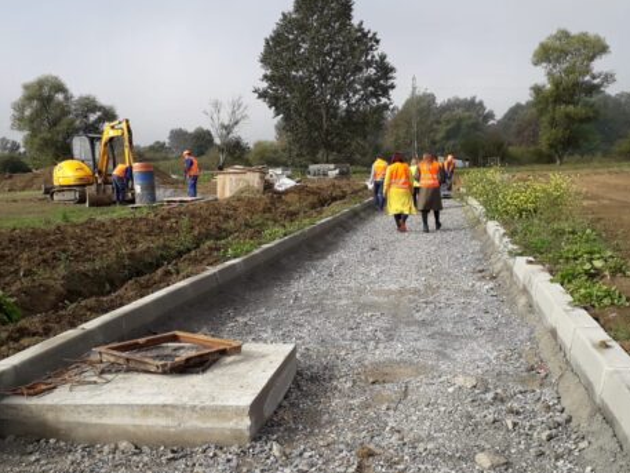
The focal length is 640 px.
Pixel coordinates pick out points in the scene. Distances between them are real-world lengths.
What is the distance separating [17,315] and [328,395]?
10.6 ft

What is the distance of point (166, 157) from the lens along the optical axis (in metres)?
75.2

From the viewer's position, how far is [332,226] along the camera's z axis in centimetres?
1410

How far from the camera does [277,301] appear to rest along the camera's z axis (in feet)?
24.5

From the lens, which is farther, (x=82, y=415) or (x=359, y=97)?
(x=359, y=97)

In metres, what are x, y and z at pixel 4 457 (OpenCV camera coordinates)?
(-1.74, 1.23, 3.58)

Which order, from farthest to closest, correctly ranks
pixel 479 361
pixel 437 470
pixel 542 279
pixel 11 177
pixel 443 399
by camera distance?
pixel 11 177 > pixel 542 279 > pixel 479 361 > pixel 443 399 > pixel 437 470

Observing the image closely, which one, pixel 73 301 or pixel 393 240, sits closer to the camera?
pixel 73 301

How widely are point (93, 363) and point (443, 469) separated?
2494 mm

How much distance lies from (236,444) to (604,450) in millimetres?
2022

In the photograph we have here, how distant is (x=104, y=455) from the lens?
360 cm

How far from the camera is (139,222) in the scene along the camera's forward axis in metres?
11.9

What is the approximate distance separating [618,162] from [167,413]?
67.2 meters

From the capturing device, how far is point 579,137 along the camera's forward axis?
67970mm

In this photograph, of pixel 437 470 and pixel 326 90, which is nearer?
pixel 437 470

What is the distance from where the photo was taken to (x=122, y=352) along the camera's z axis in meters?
4.53

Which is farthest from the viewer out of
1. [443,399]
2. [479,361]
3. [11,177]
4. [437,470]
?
[11,177]

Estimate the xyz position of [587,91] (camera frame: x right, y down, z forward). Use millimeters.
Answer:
(28474, -15122, 67109)

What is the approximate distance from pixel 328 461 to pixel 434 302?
3821 mm

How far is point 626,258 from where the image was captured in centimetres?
765

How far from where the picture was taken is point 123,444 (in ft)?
12.1

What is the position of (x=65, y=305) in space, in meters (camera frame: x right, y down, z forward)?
(-2.54, 0.70, 6.51)

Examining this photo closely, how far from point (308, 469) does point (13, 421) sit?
1.81m
